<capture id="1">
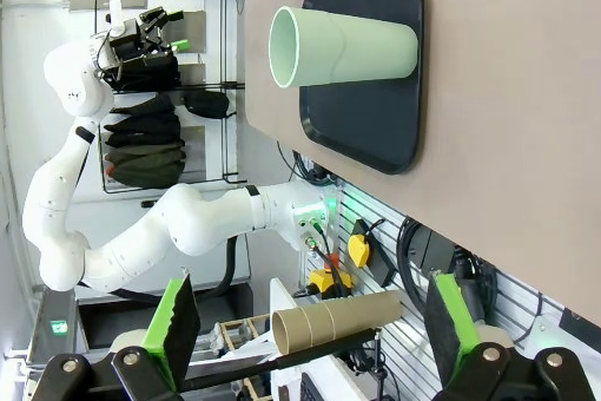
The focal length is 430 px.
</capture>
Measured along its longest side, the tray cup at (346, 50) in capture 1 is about 0.172 m.
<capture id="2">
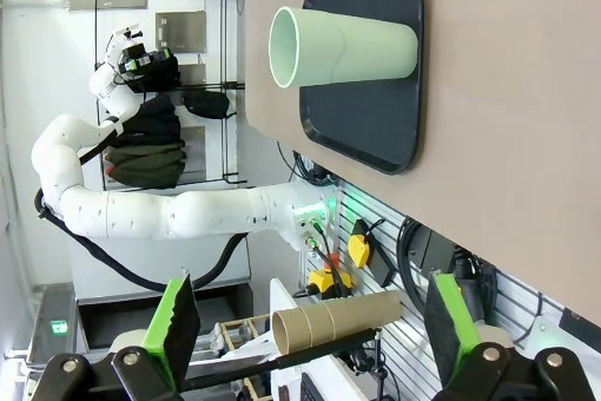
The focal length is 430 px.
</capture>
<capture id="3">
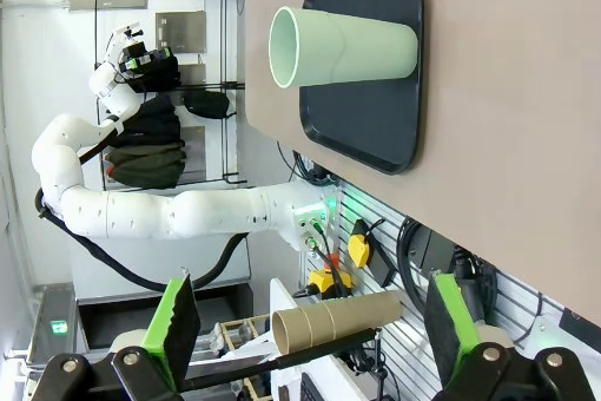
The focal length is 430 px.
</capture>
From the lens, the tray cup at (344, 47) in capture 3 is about 0.425 m away.
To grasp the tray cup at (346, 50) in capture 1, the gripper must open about 0.075 m.
